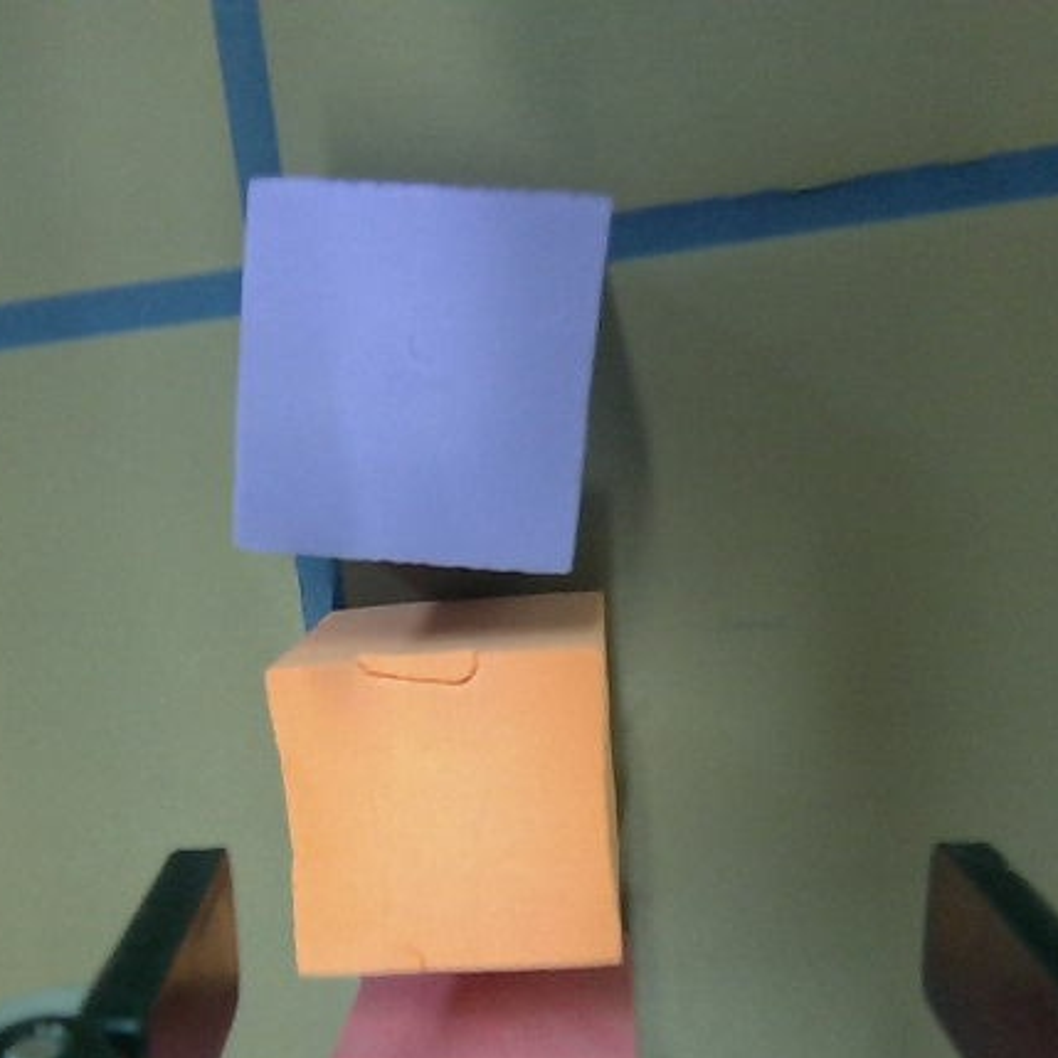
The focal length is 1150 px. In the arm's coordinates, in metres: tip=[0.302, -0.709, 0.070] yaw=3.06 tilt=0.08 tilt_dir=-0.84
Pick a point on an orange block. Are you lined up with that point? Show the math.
Orange block: pixel (440, 728)
Where the gripper would land: (582, 785)
Offset right in the picture ≈ -0.024 m
Offset up in the picture ≈ 0.010 m
Picture right, in the arm's axes = (cos(yaw), sin(yaw)) = (cos(3.06), sin(3.06)) = (-0.997, 0.082)
Picture up, in the arm's axes = (-sin(yaw), cos(yaw)) = (-0.082, -0.997)
Move = offset right × picture right + offset up × picture up = -0.024 × (-0.997, 0.082) + 0.010 × (-0.082, -0.997) = (0.023, -0.012) m
New position = tip + move = (0.302, -0.709) + (0.023, -0.012) = (0.325, -0.721) m
Length of the move = √(0.023² + (-0.012)²) = 0.026 m
Lined up (within 0.02 m)? 0.026 ≥ 0.02, so no
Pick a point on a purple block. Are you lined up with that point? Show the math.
Purple block: pixel (418, 319)
Where the gripper would land: (582, 785)
Offset right in the picture ≈ -0.025 m
Offset up in the picture ≈ 0.076 m
Picture right, in the arm's axes = (cos(yaw), sin(yaw)) = (cos(3.06), sin(3.06)) = (-0.997, 0.082)
Picture up, in the arm's axes = (-sin(yaw), cos(yaw)) = (-0.082, -0.997)
Move = offset right × picture right + offset up × picture up = -0.025 × (-0.997, 0.082) + 0.076 × (-0.082, -0.997) = (0.019, -0.078) m
New position = tip + move = (0.302, -0.709) + (0.019, -0.078) = (0.321, -0.787) m
Length of the move = √(0.019² + (-0.078)²) = 0.080 m
Lined up (within 0.02 m)? 0.080 ≥ 0.02, so no
